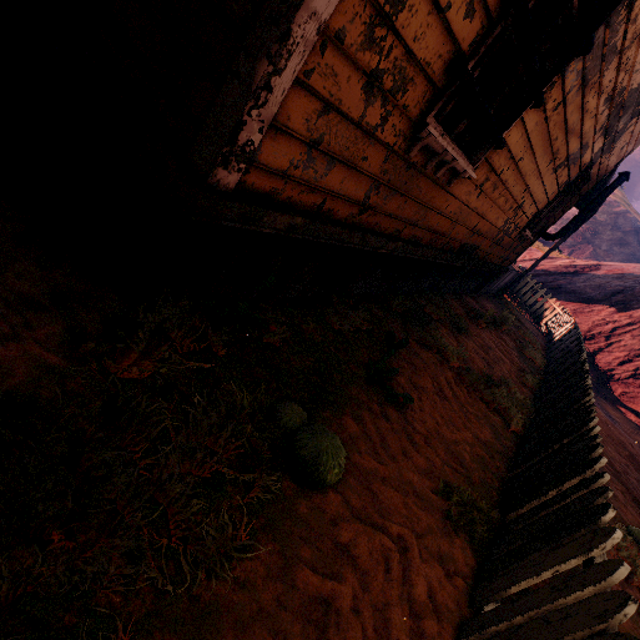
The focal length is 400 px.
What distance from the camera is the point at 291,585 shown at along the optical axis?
6.10 ft

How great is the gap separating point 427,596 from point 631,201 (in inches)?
3388

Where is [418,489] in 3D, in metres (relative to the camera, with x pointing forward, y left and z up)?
(2.96, -0.75, -1.30)

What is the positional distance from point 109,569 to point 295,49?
7.11 feet

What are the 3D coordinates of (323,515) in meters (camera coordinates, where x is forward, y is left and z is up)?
(2.24, -0.02, -1.13)

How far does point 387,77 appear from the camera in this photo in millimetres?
2218

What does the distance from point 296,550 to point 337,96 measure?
232 cm

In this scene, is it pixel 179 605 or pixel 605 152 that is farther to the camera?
pixel 605 152

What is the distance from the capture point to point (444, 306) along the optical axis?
6996 mm

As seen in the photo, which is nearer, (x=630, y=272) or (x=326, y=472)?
(x=326, y=472)

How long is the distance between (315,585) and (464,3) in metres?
3.09

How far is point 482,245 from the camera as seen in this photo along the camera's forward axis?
669 centimetres

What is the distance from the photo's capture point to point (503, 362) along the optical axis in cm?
737

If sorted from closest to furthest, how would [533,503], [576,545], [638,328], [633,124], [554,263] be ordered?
[576,545] → [533,503] → [633,124] → [638,328] → [554,263]

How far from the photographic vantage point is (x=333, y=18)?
174 cm

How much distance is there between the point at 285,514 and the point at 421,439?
182cm

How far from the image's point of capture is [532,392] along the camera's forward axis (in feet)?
23.4

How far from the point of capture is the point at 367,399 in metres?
3.45

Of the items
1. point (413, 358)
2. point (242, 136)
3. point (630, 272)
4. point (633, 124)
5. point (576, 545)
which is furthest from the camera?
point (630, 272)

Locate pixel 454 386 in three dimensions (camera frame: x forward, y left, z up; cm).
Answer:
(496, -170, -84)

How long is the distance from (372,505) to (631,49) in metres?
5.17

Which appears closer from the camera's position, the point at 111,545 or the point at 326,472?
the point at 111,545

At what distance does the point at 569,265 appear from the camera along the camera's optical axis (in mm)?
21261
